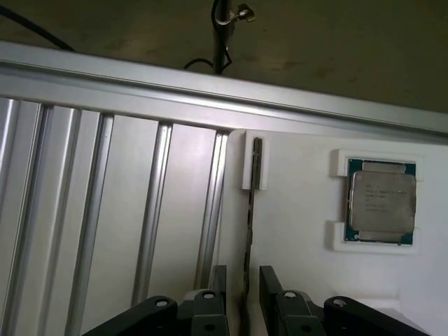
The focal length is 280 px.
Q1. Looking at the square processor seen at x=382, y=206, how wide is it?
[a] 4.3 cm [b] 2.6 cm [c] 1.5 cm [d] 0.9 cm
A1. a

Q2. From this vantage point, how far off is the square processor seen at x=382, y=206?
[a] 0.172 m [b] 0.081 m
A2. a

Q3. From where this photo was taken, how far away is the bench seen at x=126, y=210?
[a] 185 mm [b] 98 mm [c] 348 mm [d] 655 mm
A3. a

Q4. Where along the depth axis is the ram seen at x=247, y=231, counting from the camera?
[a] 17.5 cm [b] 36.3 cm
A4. a

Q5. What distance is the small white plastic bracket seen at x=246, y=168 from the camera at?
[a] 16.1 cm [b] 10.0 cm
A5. a

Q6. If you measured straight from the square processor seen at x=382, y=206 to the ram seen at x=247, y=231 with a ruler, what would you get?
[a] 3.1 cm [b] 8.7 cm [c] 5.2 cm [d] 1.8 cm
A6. b

